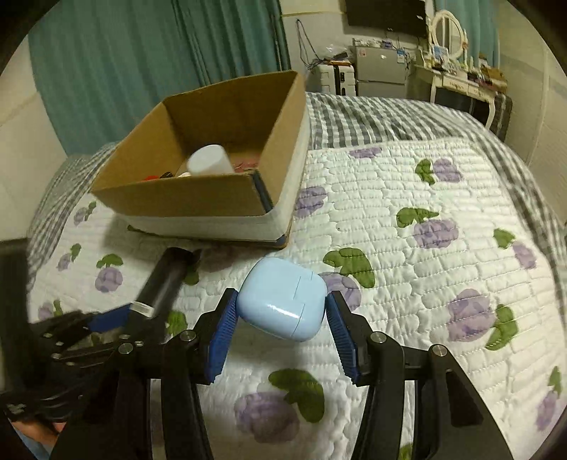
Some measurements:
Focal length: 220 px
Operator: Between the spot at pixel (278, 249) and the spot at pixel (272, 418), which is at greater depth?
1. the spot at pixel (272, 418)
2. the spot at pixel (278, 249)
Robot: 2
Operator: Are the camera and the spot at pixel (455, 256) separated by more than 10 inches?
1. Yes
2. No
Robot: 2
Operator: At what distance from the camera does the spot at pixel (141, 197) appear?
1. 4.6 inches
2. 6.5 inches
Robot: 2
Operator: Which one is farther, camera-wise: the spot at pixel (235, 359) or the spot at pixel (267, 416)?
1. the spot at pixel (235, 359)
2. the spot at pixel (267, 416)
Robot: 1
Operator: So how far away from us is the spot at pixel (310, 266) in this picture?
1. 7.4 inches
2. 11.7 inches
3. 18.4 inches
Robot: 1
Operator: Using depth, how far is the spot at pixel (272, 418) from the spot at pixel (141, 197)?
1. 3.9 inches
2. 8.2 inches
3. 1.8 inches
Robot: 2
